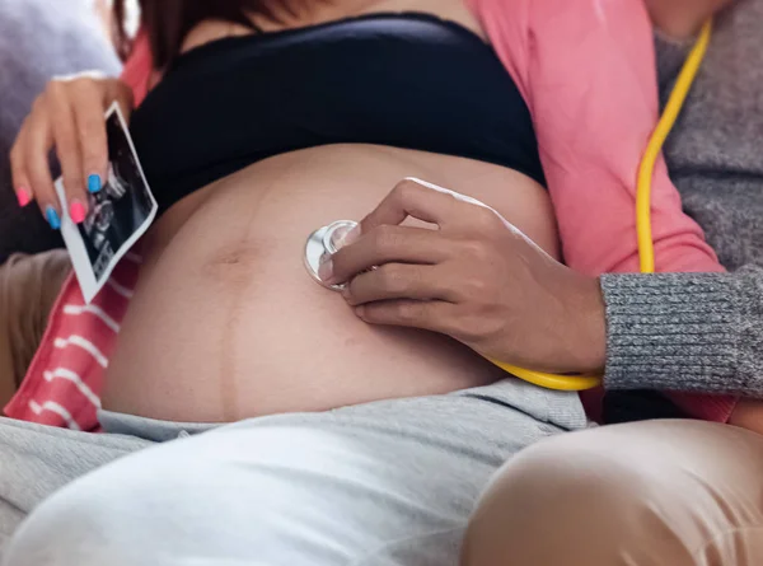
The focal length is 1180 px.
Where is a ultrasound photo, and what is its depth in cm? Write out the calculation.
Location: (109, 211)
Edges: (87, 300), (117, 107)
Size in pixels = √((117 − 87)² + (300 − 107)²) = 195 px
Real size ≈ 14.6 cm
Distance from the camera = focal length × real size / size in pixels = 1180 × 14.6 / 195 = 88.3 cm
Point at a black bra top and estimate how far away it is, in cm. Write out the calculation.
Location: (329, 98)
Edges: (131, 121), (513, 87)
Size in pixels = √((513 − 131)² + (121 − 87)²) = 384 px
Real size ≈ 28.6 cm
Distance from the camera = focal length × real size / size in pixels = 1180 × 28.6 / 384 = 87.9 cm
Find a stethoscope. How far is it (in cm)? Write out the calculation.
Location: (655, 144)
Edges: (335, 289), (708, 41)
Size in pixels = √((708 − 335)² + (289 − 41)²) = 448 px
Real size ≈ 31.2 cm
Distance from the camera = focal length × real size / size in pixels = 1180 × 31.2 / 448 = 82.2 cm
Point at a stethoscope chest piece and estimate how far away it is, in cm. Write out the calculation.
Location: (326, 248)
Edges: (313, 277), (337, 220)
Size in pixels = √((337 − 313)² + (277 − 220)²) = 62 px
Real size ≈ 4.2 cm
Distance from the camera = focal length × real size / size in pixels = 1180 × 4.2 / 62 = 79.9 cm
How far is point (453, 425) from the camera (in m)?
0.729
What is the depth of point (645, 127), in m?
0.861
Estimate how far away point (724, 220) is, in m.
0.856
